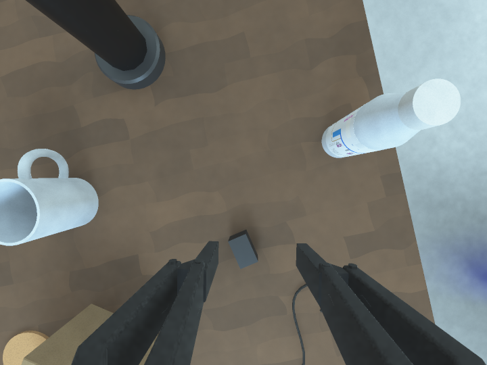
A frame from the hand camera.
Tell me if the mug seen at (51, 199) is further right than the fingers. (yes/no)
No.
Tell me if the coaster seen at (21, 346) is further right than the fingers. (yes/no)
No.
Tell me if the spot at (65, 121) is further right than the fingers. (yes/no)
No.
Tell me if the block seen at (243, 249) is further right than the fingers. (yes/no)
No.
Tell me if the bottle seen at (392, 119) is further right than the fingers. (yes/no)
Yes.
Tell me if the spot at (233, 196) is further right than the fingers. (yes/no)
No.
